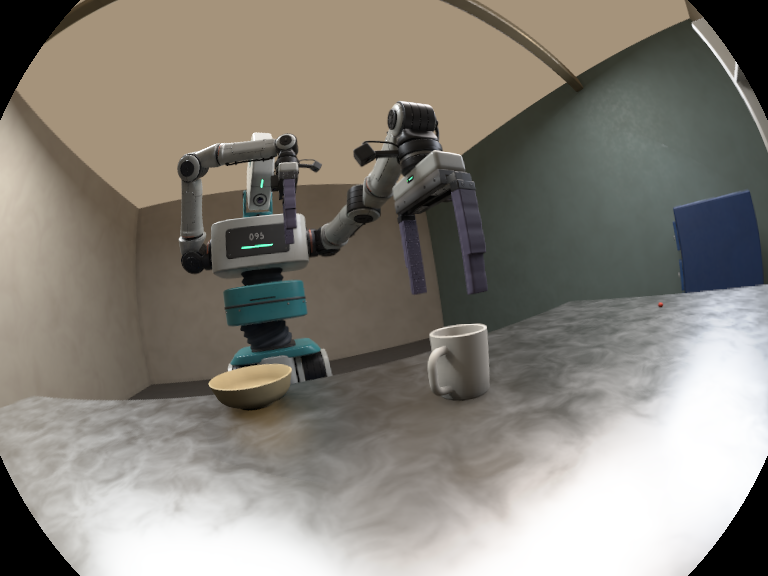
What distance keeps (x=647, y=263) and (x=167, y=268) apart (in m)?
6.430

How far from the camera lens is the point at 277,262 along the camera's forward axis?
720 millimetres

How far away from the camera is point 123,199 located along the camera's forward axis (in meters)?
2.342

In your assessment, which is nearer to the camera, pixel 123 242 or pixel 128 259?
pixel 123 242

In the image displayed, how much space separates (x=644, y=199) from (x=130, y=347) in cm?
681.3

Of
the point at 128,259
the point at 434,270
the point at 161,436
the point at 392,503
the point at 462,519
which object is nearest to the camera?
the point at 462,519

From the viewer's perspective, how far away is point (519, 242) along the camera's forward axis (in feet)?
10.106

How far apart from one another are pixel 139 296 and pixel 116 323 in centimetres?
85.5

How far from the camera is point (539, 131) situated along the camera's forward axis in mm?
2347

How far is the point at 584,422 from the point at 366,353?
4.324 m

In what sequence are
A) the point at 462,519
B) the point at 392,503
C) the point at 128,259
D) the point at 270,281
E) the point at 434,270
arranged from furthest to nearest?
1. the point at 434,270
2. the point at 128,259
3. the point at 270,281
4. the point at 392,503
5. the point at 462,519

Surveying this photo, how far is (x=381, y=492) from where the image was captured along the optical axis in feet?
0.502

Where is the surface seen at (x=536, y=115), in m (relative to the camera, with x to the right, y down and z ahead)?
(1.965, -2.223, 2.297)

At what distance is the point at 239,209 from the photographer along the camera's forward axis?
369.6 centimetres

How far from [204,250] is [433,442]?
0.858 m

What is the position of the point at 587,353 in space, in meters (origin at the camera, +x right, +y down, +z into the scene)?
(0.350, 0.113, 0.325)

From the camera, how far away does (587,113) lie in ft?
5.472

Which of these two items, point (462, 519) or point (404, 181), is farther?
point (404, 181)

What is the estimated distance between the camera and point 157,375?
2893 millimetres

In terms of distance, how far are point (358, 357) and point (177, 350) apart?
3161mm

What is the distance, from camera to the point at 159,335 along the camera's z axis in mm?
2995

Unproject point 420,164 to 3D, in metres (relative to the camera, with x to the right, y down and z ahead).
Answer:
(0.047, -0.159, 0.296)

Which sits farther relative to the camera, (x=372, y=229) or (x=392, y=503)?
(x=372, y=229)
